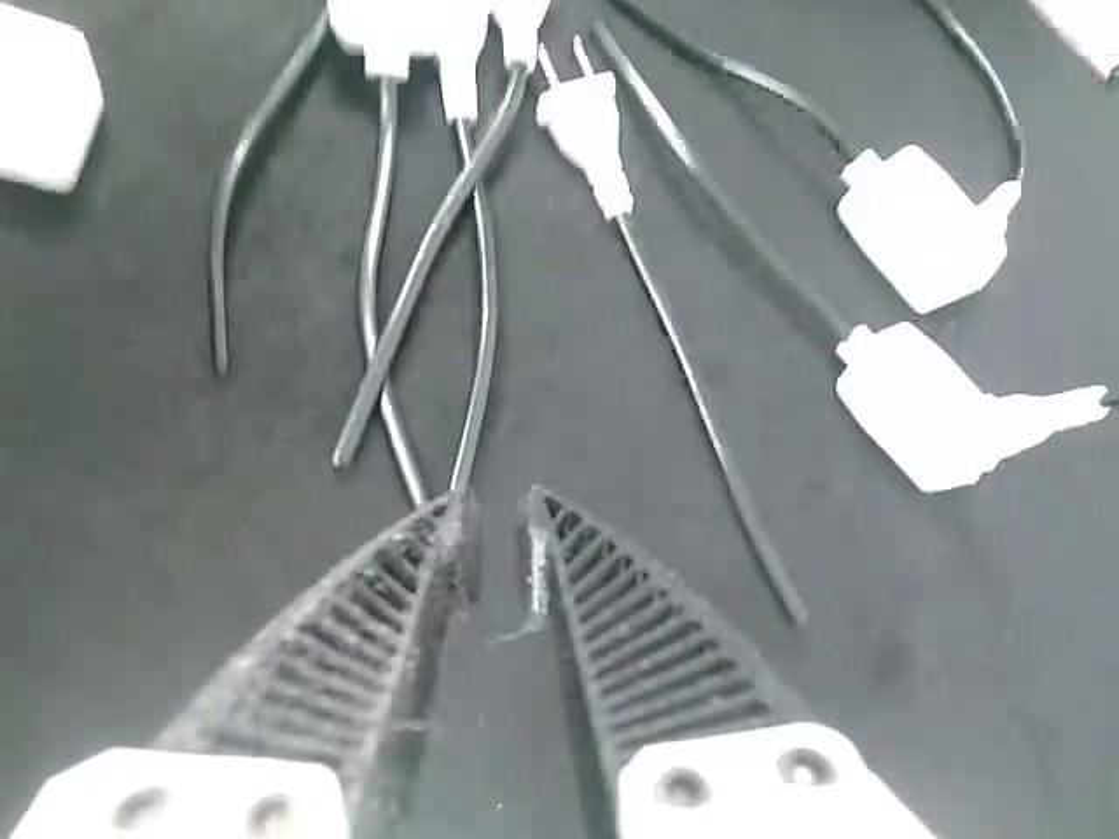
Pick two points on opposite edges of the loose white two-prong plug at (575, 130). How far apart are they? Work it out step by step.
Real size ~ 2.2 cm
Edge pixels: (548, 134), (619, 124)
Apparent size = sqrt((619 - 548)**2 + (134 - 124)**2) = 72 px
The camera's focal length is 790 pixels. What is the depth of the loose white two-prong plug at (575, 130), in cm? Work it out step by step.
Distance = focal length * real size / apparent size = 790 * 2.2 / 72 = 24.1 cm
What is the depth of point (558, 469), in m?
0.217
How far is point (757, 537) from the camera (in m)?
0.229
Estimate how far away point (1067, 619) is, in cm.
25.7
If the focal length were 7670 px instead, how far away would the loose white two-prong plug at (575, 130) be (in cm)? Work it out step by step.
Distance = focal length * real size / apparent size = 7670 * 2.2 / 72 = 234.4 cm
